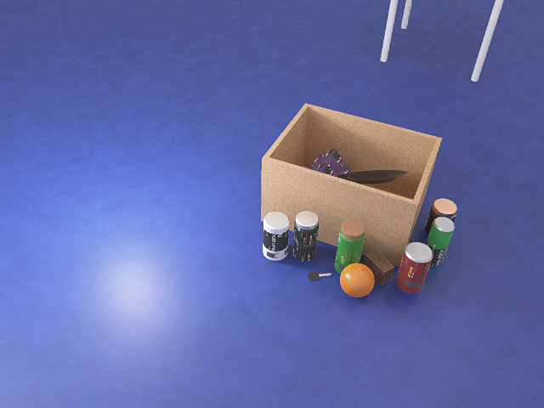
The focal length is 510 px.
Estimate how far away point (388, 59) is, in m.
2.20
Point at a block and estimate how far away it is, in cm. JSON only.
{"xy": [379, 267], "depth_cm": 126.3}
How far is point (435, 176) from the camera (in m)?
1.62
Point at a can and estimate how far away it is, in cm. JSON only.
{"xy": [439, 238], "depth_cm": 126.6}
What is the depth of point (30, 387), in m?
1.06
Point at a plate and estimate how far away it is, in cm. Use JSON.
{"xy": [372, 174], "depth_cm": 146.8}
